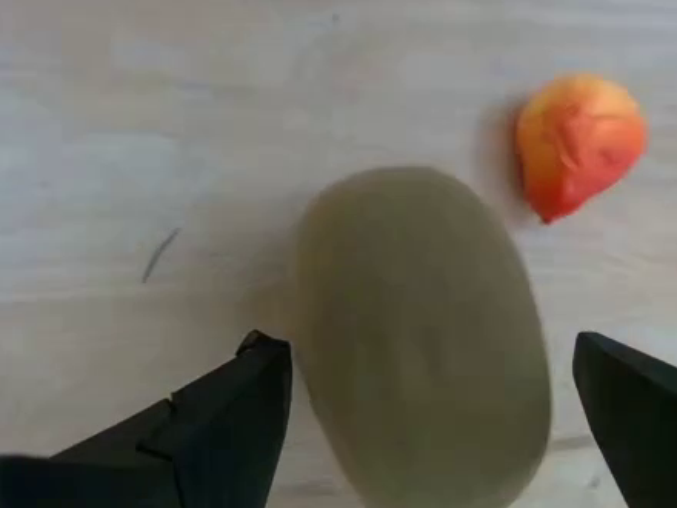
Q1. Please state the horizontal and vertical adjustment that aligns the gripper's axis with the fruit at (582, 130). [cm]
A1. 3.6 right, 4.5 up

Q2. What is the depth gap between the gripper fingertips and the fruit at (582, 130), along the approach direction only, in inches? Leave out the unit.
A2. 0.9

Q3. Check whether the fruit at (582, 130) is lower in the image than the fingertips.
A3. no

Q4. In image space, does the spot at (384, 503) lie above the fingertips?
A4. no

